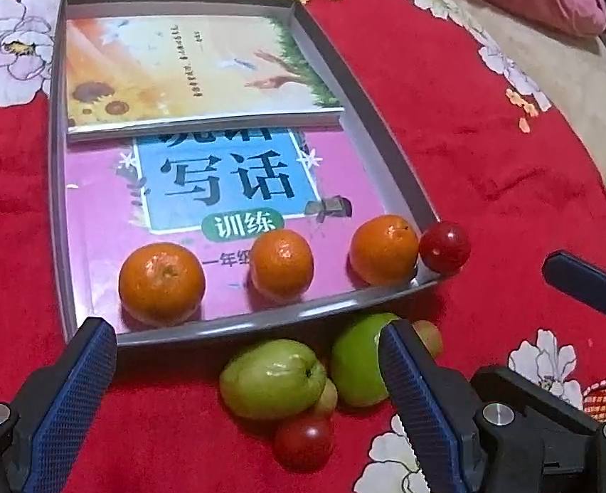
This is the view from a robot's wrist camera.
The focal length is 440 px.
Need depth of the spot at (35, 123) from the camera.
=> 0.245 m
Determine whether the spot at (389, 44) is located at a distance greater than 0.2 m from the camera. Yes or no?
=> yes
Determine whether the spot at (200, 200) or the spot at (604, 105) is closer to the camera.
=> the spot at (200, 200)
